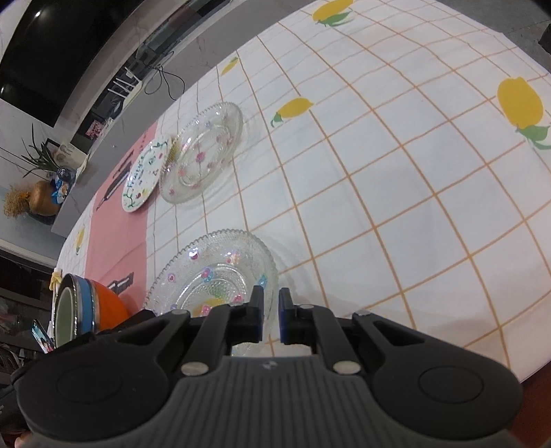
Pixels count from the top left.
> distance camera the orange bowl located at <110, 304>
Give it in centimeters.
25
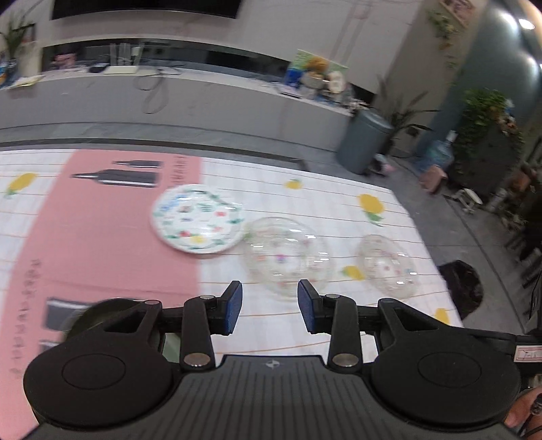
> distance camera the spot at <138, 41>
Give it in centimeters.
106
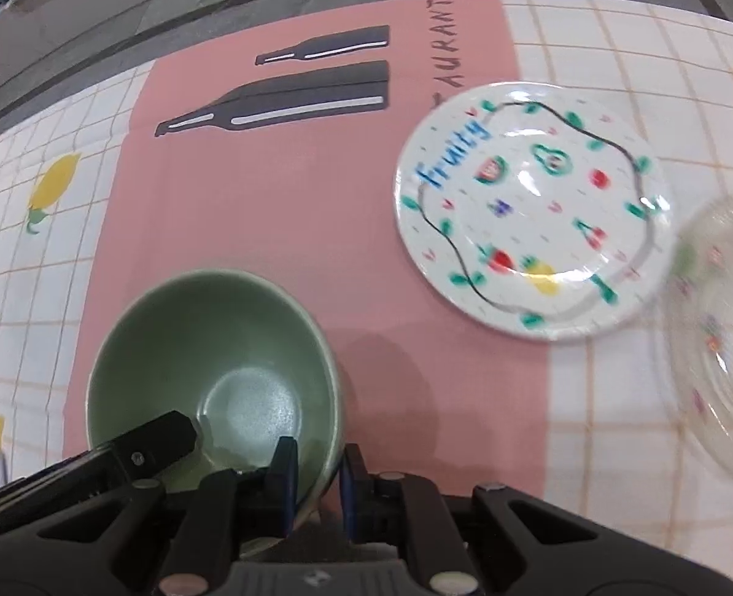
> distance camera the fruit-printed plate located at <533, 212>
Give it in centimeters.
22
